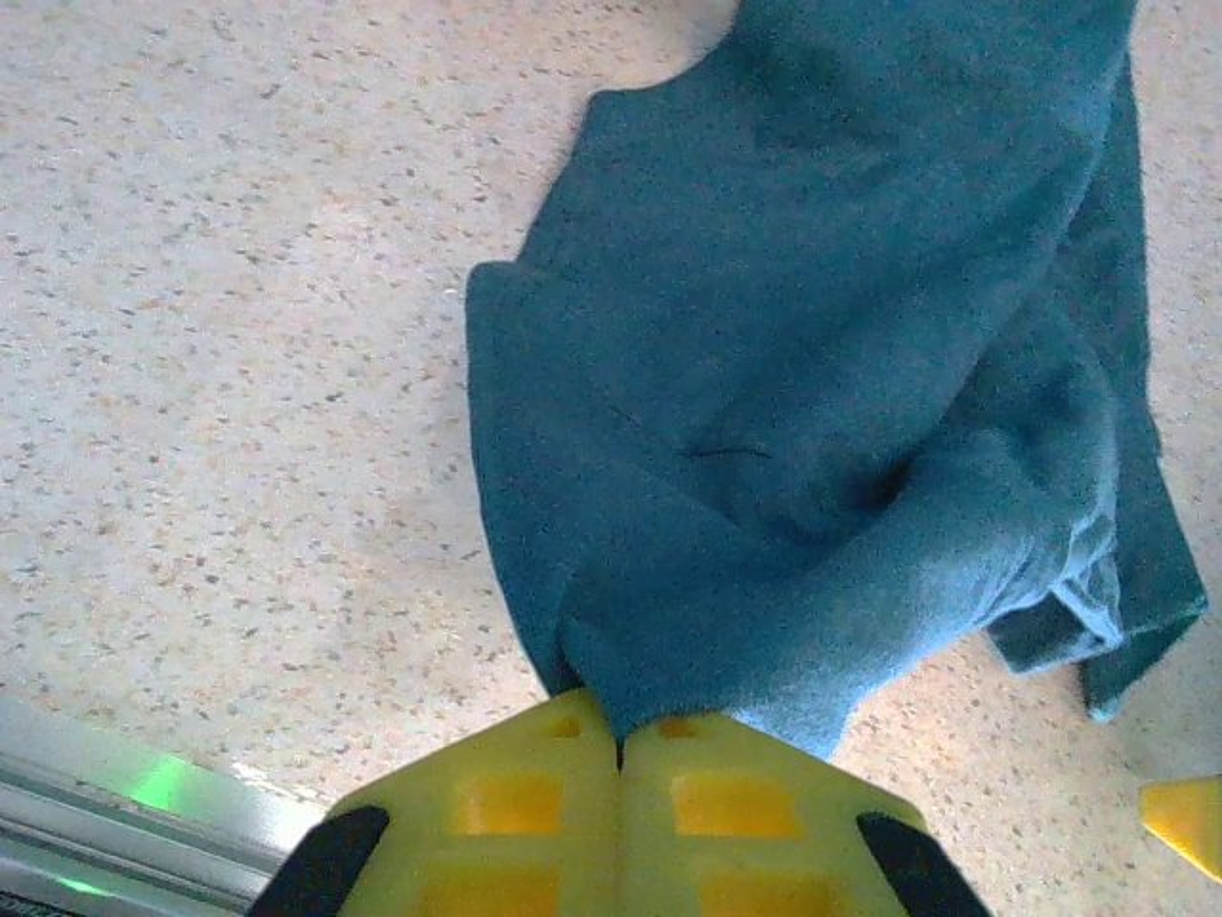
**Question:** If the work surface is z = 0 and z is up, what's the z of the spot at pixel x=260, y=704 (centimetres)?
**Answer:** Its height is 0 cm.

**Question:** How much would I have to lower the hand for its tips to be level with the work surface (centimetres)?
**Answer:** I'd estimate 20 cm.

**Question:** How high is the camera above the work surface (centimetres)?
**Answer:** The camera is at 29 cm.

